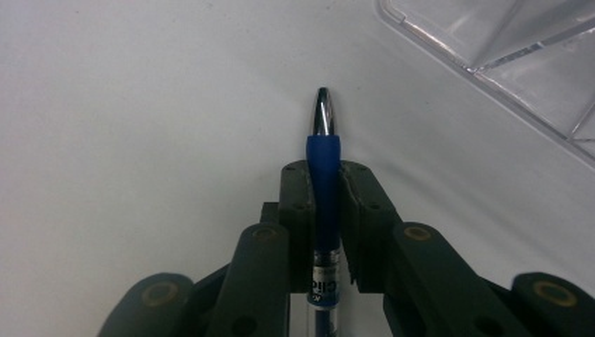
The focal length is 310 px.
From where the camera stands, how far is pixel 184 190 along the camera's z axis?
0.11 m

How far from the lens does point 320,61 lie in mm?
108

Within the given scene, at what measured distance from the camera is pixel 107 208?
11.4 centimetres

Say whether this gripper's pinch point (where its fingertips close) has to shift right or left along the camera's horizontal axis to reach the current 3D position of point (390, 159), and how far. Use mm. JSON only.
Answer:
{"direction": "right", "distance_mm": 25}

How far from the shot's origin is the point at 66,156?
113 millimetres

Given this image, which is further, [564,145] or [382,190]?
[564,145]

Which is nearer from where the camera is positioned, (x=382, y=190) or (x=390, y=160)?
(x=382, y=190)

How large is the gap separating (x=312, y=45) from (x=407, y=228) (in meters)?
0.07

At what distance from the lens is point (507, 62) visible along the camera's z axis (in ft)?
0.34

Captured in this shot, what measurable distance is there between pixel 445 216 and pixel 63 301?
14.8cm

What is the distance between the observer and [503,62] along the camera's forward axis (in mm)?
103

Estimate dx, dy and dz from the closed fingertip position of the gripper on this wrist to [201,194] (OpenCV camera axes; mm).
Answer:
(-44, 3, 0)

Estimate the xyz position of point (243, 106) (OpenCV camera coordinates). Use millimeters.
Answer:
(-19, -22, 110)

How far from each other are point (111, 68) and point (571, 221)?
17.5 centimetres

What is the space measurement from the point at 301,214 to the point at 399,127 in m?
0.06

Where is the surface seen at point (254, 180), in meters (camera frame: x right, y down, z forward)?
(-0.015, 0.005, 0.111)

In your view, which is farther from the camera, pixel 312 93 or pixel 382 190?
pixel 312 93

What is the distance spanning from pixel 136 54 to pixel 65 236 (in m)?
0.07

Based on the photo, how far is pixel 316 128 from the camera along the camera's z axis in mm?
100

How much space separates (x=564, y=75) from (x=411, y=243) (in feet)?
0.29

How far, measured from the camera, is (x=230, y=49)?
0.11m

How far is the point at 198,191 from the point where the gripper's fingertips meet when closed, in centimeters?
4.5

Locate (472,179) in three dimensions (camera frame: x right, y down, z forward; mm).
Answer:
(63, 4, 108)

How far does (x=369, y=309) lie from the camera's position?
0.370ft

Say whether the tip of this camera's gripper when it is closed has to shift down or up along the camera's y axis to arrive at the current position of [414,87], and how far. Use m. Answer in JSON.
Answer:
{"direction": "up", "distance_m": 0.035}
